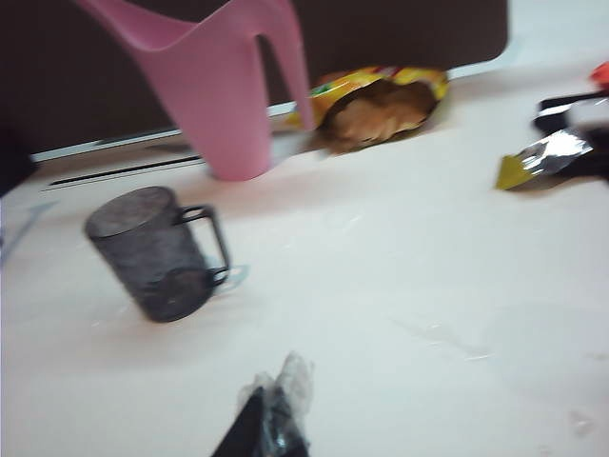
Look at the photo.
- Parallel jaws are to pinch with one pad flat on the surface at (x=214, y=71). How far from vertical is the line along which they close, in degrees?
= 80
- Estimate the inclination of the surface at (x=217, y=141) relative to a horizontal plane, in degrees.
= 81
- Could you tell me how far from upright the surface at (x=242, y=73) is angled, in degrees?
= 11
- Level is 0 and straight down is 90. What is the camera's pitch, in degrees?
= 33
